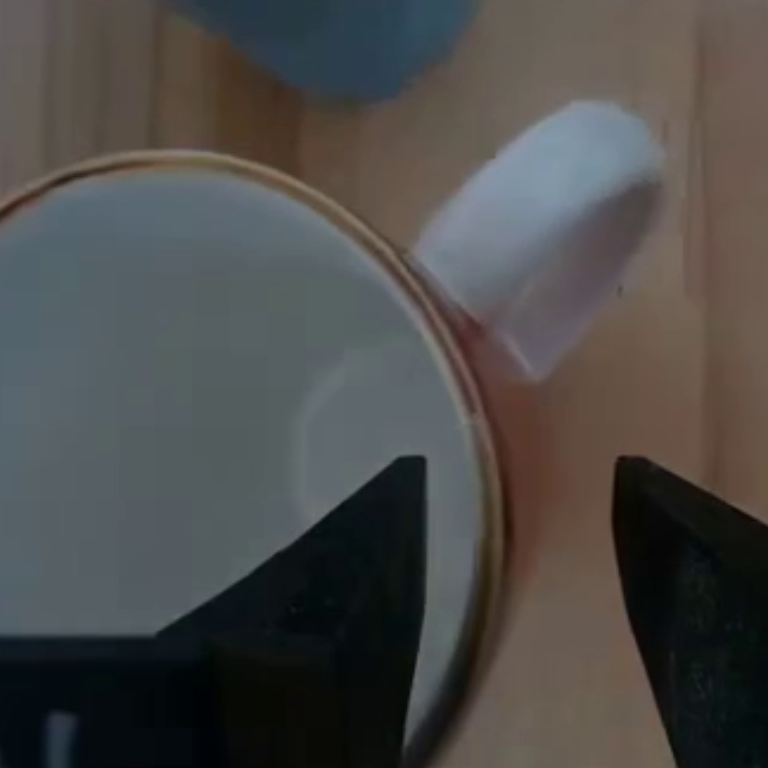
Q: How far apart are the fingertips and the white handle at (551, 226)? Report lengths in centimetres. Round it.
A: 4 cm
